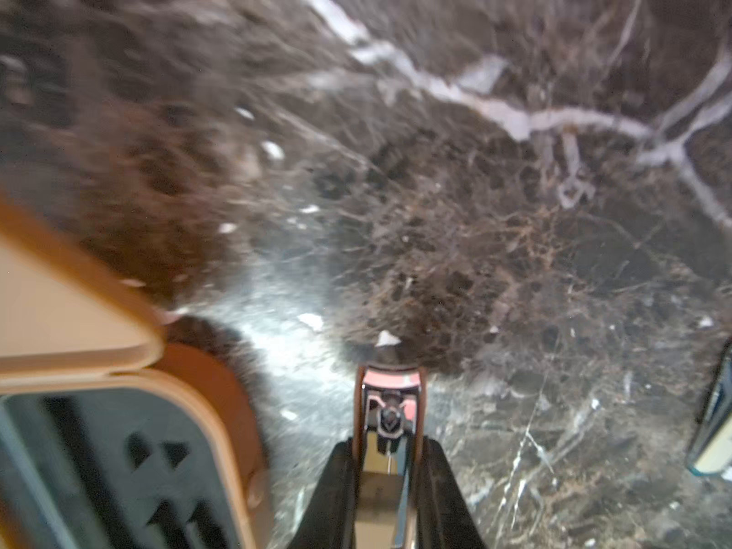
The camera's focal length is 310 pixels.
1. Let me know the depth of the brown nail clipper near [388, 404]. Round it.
0.08m
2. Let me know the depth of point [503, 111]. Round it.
0.09m
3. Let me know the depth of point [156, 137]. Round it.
0.10m
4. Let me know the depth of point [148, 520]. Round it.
0.13m
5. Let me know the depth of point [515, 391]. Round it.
0.11m
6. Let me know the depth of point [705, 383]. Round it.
0.11m
